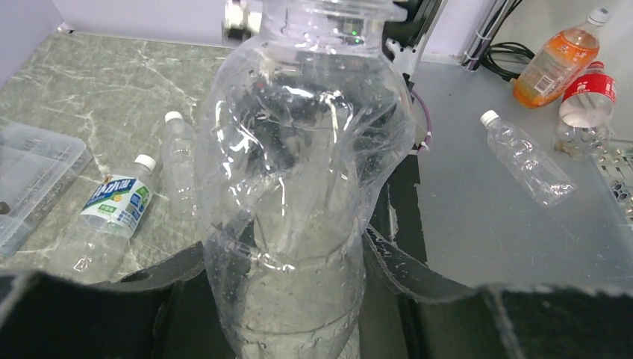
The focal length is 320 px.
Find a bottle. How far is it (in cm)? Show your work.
Position in the image: (568, 52)
Endpoints: (548, 41), (580, 73)
Apparent size = sqrt((580 - 548)^2 + (73 - 41)^2) = 45 px
True size ≈ 9.0 cm
Distance from the camera = focal length * true size / apparent size = 320 * 9.0 / 45 = 64.0 cm
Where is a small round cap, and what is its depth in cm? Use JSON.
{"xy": [143, 158], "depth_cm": 51.5}
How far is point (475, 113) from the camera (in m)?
0.699
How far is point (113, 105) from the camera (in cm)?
63.8
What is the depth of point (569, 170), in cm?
63.1
